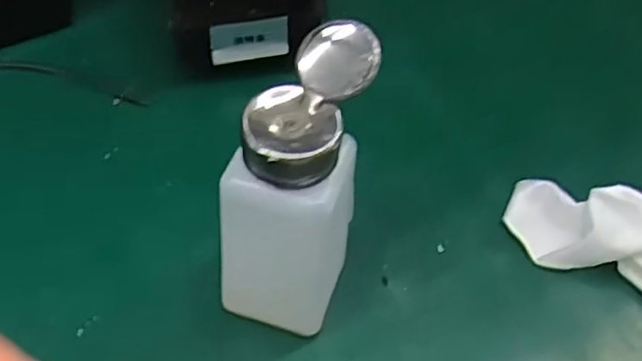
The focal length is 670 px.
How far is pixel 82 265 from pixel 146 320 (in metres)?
0.056

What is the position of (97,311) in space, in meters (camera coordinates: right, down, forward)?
(-0.114, 0.067, 0.341)

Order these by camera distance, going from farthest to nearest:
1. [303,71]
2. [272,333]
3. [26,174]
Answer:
[26,174] → [272,333] → [303,71]

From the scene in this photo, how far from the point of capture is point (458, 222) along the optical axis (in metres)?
0.391

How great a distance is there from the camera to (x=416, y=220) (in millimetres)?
389

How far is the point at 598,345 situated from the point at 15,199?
1.094 feet

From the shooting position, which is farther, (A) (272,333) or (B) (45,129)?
(B) (45,129)

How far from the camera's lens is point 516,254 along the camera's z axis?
377 millimetres

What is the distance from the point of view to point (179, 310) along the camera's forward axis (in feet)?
1.119

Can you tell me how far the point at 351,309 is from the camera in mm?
351

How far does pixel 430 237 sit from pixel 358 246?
0.042 metres

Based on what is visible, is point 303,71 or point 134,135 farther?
point 134,135

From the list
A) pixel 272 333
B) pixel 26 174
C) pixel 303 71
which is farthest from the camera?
pixel 26 174

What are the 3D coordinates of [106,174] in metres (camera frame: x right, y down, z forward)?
(-0.129, -0.003, 0.401)

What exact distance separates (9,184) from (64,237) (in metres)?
0.051

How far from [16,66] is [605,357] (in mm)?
396

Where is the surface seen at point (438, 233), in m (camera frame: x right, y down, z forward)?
(0.068, 0.031, 0.384)

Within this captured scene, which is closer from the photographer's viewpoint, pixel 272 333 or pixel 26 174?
pixel 272 333

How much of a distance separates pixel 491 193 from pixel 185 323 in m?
0.197

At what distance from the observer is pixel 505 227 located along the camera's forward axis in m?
0.389

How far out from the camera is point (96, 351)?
0.325 metres

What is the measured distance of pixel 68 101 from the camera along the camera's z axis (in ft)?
1.401

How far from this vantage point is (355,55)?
10.54 inches
